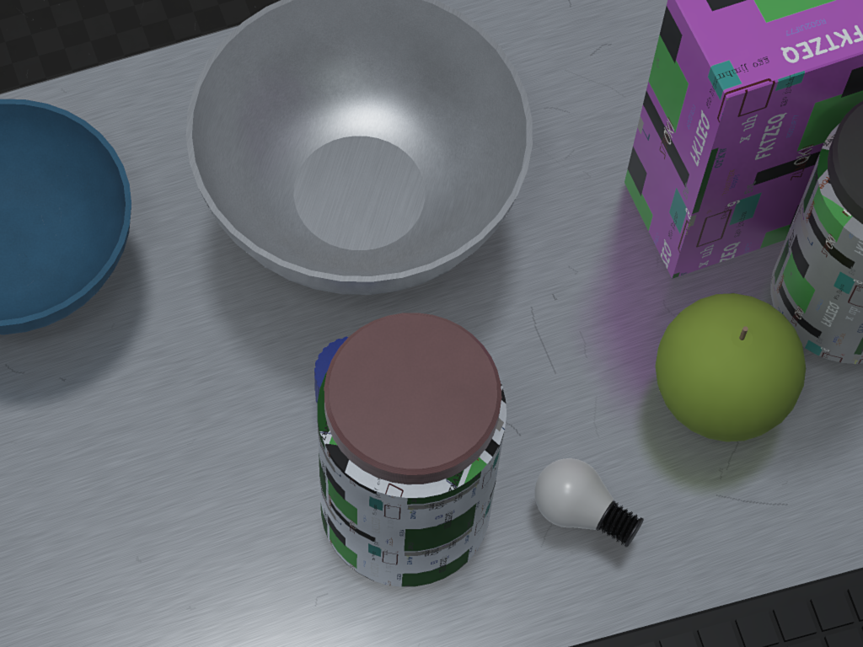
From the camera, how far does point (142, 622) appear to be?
983 millimetres

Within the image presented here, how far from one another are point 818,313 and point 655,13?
22.1 cm

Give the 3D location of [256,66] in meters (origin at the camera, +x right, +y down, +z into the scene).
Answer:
(-0.091, -0.133, 1.072)

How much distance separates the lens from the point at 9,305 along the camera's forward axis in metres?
1.048

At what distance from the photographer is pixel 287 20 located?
1067 mm

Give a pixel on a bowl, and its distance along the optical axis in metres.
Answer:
[359,141], 1.098 metres

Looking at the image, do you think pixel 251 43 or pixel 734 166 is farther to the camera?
pixel 251 43

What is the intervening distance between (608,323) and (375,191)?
14.1 cm

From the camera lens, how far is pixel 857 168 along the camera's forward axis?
3.074 ft

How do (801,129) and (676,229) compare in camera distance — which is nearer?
(801,129)

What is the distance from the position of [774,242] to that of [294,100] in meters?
0.262

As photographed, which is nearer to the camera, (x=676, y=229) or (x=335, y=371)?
(x=335, y=371)

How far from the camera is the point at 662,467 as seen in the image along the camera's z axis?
3.369 ft

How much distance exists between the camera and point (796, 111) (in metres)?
0.954

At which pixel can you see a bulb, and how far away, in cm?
[582, 500], 98.6 cm

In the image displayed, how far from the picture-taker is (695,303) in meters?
1.011

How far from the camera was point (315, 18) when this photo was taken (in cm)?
107.4

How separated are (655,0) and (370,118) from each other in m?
0.178

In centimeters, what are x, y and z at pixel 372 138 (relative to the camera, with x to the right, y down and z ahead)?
(-3.1, -9.8, 109.9)
